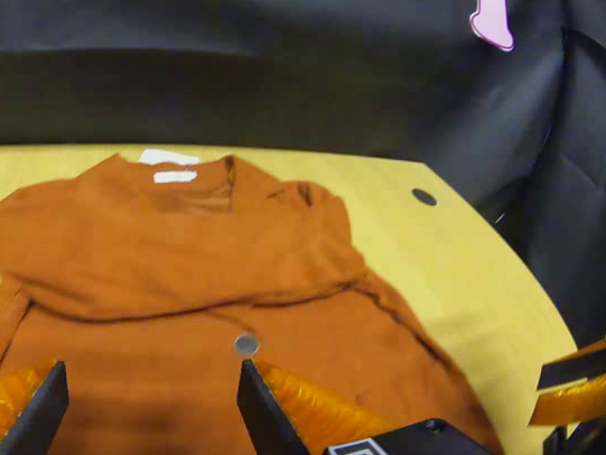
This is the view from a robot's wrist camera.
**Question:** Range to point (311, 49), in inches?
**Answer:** 17.7

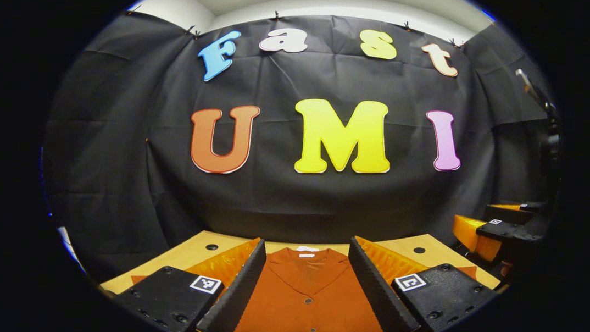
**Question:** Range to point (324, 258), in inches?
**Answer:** 20.6

